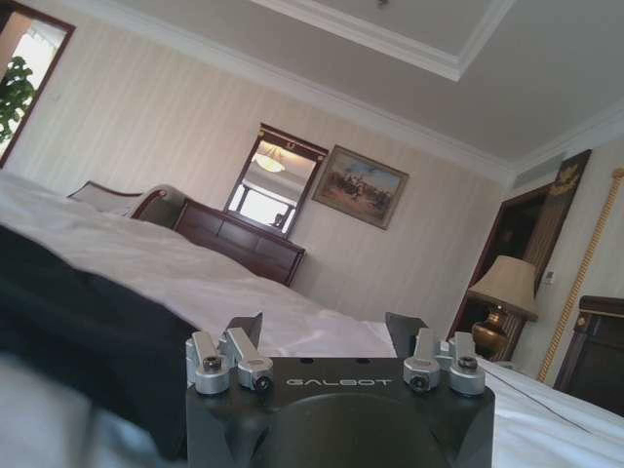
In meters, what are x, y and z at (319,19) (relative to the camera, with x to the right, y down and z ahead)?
(0.089, -1.696, 2.952)

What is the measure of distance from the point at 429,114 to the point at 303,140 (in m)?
1.227

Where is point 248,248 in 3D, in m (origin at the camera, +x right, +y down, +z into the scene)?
(-0.521, 0.094, 3.334)

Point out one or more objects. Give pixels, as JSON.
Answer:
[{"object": "black fabric", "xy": [89, 328]}]

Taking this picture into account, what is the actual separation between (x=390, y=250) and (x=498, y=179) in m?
1.310

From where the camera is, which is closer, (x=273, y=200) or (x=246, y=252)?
(x=246, y=252)

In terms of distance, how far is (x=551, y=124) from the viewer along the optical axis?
2.940m

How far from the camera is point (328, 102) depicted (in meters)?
3.945

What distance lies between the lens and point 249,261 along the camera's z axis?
3322mm

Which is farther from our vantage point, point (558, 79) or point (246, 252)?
point (246, 252)

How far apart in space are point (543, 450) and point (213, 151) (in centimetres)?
387.7

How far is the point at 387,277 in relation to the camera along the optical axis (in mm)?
3768

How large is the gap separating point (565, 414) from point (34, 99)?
508.8 cm

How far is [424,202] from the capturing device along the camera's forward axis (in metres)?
3.828

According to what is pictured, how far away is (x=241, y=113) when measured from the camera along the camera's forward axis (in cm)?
396.2

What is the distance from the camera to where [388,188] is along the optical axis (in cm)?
384.0

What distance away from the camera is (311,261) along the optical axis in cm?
380.5
